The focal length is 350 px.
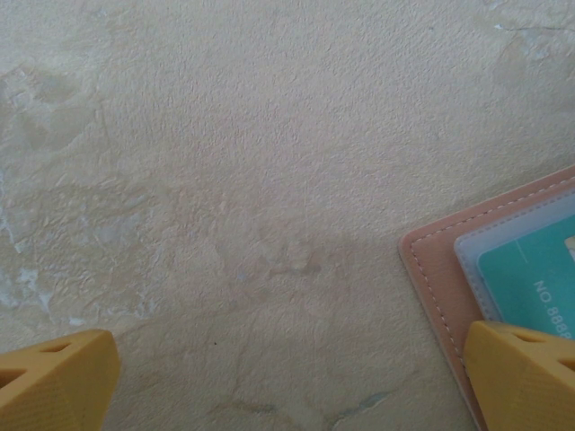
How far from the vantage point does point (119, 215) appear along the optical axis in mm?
107

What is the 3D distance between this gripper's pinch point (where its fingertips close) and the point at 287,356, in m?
0.009

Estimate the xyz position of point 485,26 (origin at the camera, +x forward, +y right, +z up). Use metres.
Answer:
(0.109, 0.063, 0.059)

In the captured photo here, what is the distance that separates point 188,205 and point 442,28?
0.097 meters

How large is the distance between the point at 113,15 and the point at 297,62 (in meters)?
0.064

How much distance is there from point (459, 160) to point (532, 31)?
0.048m

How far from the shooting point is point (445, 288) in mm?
99

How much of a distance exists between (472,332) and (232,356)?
66 millimetres

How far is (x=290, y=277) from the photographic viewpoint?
0.102m

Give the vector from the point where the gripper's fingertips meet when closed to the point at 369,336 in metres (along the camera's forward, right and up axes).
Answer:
(0.005, 0.024, -0.001)

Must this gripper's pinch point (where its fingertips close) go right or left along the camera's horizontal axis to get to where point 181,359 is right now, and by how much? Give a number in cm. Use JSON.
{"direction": "left", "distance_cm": 3.1}

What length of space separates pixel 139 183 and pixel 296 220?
1.96 inches

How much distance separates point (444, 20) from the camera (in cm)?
11.0

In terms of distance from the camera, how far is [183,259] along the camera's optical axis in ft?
0.342

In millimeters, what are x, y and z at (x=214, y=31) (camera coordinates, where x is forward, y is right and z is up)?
(113, -23, 59)

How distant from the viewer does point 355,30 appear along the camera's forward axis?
111 millimetres

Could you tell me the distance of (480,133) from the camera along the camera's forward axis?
105 mm

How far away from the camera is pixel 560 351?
72 mm

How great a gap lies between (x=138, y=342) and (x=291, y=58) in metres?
0.098

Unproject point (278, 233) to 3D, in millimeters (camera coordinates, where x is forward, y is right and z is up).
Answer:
(104, -1, -6)

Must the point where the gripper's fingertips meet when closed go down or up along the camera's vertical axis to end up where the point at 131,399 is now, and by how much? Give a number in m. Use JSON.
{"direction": "down", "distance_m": 0.019}

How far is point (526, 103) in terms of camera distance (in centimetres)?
10.5

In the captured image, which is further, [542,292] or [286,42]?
[286,42]
